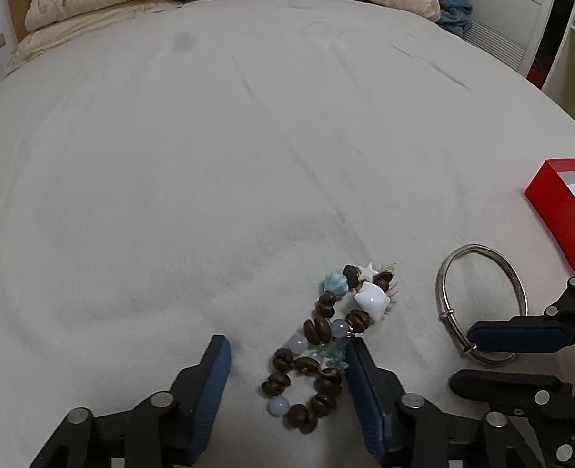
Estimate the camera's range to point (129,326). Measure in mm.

115 mm

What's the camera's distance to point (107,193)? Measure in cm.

16.6 cm

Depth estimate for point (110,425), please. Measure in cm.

6.0 cm

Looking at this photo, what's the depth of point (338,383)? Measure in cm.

10.4 cm

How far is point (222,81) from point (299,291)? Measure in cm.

23.8 cm

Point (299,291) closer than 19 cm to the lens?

Yep

